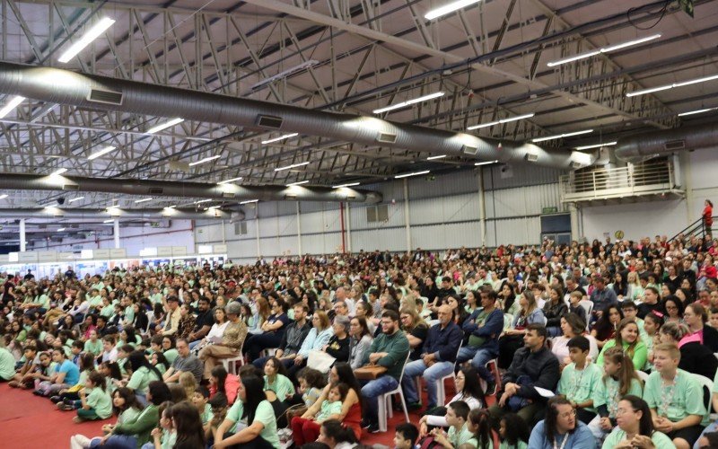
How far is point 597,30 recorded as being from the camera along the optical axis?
483 inches

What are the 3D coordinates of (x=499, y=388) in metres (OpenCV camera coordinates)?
(1.54, 1.79, 6.04)

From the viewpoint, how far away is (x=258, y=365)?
7.21 meters

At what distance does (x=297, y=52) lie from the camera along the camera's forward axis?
1145 centimetres

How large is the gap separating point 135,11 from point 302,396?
780 cm

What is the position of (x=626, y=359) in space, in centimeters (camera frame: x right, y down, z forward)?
(204, 103, 421)

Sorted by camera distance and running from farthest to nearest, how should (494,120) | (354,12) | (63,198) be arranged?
(63,198) → (494,120) → (354,12)

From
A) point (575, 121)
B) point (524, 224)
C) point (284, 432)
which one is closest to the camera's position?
point (284, 432)

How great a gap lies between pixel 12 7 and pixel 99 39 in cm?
305

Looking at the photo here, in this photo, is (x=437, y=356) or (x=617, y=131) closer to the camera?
(x=437, y=356)

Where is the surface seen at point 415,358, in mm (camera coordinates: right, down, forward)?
(710, 1671, 6867)

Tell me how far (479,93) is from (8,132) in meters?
14.7

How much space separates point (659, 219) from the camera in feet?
63.5

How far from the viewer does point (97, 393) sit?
24.2ft

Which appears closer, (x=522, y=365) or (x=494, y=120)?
(x=522, y=365)

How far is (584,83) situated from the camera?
1202cm

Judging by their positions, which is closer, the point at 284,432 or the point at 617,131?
the point at 284,432

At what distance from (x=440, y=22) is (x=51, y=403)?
10103 millimetres

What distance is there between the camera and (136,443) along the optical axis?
5426 millimetres

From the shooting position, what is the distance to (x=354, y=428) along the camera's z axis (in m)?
5.07

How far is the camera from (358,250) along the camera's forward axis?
1170 inches

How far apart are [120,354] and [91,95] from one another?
14.0 feet

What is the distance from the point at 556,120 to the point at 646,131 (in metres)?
2.88
